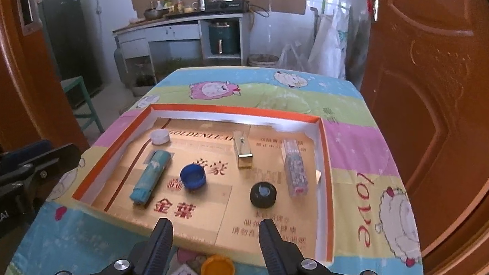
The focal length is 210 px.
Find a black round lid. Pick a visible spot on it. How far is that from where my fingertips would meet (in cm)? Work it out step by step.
Where the fingertips would meet: pixel (219, 226), depth ≈ 12.9 cm
Black round lid: pixel (262, 192), depth ≈ 22.7 cm
Ahead = object depth − fingertip depth = 22.7 − 12.9 = 9.8 cm
Right of the fingertips ≈ 4.8 cm
Down from the fingertips ≈ -1.0 cm
Straight-line distance = √(ahead² + right² + down²) = √(9.8² + 4.8² + (-1.0)²) = 11.0 cm
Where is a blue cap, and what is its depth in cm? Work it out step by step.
Location: (193, 175)
Opposite edges: (182, 181), (204, 170)
Apparent size = √((204 − 182)² + (181 − 170)²) = 25 px
Real size ≈ 3.0 cm
Distance = focal length × real size / apparent size = 210 × 3.0 / 25 = 25.2 cm
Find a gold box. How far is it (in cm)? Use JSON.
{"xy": [243, 152], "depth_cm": 26.2}
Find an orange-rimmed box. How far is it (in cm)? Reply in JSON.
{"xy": [216, 219], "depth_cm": 22.6}
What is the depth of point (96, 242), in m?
0.213
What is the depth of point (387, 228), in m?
0.188
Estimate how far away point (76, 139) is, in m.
0.328
